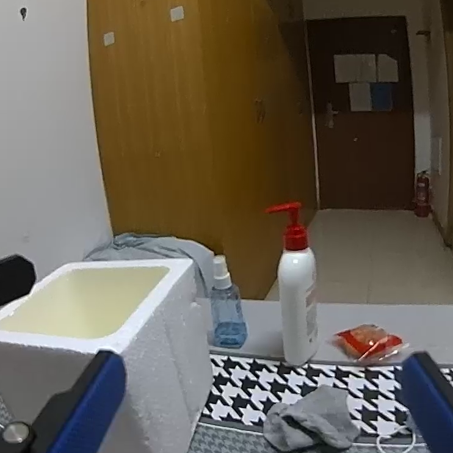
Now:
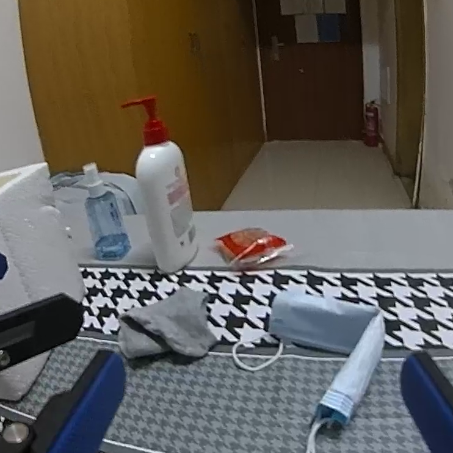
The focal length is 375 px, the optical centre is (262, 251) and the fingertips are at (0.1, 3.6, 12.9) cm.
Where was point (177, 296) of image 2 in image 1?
[322, 394]
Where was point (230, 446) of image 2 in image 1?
out of view
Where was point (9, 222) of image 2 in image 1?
[171, 323]
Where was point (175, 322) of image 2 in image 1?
[327, 419]
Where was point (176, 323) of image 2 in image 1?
[328, 420]
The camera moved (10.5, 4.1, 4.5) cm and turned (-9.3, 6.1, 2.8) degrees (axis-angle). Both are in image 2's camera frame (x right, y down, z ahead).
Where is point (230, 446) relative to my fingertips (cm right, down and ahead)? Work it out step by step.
Same point in image 1: out of view, so can't triangulate
Depth ≈ 23.0 cm
Right of the camera ≈ -2.2 cm
Down from the camera ≈ 13.3 cm
From the fingertips = (right, down, depth) − fingertips = (-2.2, 13.3, 23.0) − (0.1, 3.6, 12.9) = (-2.3, 9.7, 10.1) cm
Between the fingers? no
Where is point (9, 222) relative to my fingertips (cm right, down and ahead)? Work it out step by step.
Same point in image 1: (171, 323)
Lens distortion: too large to triangulate
Depth ≈ 26.7 cm
Right of the camera ≈ -21.7 cm
Down from the camera ≈ -2.5 cm
From the fingertips = (right, down, depth) − fingertips = (-21.7, -2.5, 26.7) − (0.1, 3.6, 12.9) = (-21.8, -6.1, 13.8) cm
Between the fingers? no
